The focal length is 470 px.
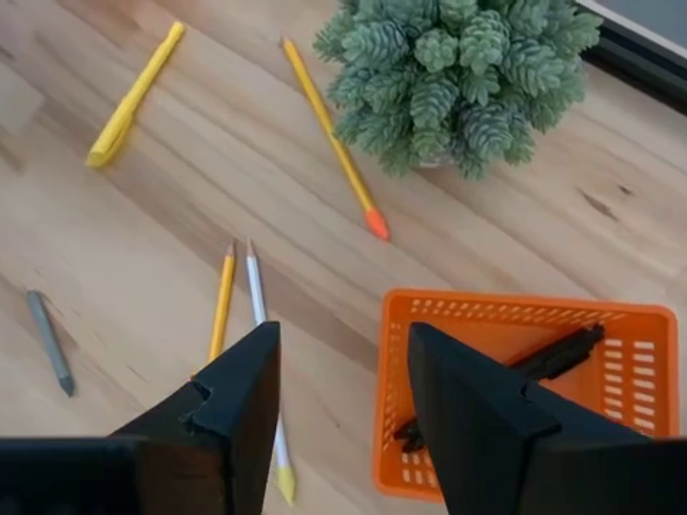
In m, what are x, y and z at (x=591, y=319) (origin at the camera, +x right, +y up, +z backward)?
(0.149, -0.038, -0.291)

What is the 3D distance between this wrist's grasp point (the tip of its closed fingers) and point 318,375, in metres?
0.222

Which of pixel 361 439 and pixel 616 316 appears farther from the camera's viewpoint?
pixel 361 439

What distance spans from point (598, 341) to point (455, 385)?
265 mm

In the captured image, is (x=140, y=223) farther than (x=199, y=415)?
Yes

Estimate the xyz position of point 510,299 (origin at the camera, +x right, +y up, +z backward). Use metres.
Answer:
(0.092, -0.024, -0.267)

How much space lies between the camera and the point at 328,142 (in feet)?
1.135

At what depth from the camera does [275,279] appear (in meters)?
0.334

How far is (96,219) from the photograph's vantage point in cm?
35.2

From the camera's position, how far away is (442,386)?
8.8cm

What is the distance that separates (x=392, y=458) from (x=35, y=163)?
0.358 m

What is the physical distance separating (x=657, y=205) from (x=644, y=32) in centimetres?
11.8

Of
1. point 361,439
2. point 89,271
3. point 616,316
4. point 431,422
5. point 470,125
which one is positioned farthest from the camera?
point 89,271

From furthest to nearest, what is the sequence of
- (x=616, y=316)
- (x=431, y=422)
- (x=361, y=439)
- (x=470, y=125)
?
(x=361, y=439)
(x=616, y=316)
(x=470, y=125)
(x=431, y=422)

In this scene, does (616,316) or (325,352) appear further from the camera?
(325,352)

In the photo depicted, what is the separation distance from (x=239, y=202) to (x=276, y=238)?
4.0cm

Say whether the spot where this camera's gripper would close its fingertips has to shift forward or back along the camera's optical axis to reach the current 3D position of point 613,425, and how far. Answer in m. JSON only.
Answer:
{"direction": "back", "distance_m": 0.044}

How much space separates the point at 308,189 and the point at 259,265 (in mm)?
66

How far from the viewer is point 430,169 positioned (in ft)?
1.105

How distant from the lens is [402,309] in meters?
0.296

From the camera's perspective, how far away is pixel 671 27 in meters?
0.337

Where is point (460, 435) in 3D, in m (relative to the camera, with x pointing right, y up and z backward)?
(0.020, -0.031, -0.081)

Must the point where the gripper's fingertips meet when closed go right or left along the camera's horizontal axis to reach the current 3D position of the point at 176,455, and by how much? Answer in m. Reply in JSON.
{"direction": "left", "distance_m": 0.016}

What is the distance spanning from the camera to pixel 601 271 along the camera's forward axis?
12.51 inches

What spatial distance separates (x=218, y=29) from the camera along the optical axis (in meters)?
0.368

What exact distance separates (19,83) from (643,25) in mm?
494

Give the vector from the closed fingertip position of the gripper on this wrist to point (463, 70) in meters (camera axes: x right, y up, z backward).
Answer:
(0.054, 0.107, -0.114)
